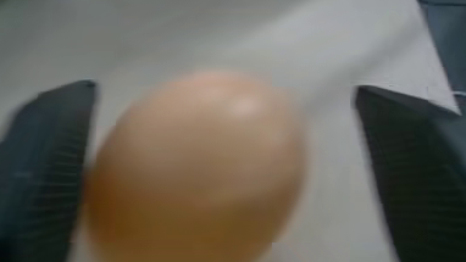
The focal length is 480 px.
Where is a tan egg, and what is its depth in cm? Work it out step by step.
Location: (198, 173)
Edges: (108, 137), (278, 234)
Size in the image = sqrt((278 - 108)**2 + (234 - 137)**2) = 196 px
Physical size ~ 3.8 cm
Distance = focal length * physical size / size in the image = 480 * 3.8 / 196 = 9.3 cm
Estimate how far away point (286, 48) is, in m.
0.159
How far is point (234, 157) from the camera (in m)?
0.086
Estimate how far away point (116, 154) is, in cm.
9.2
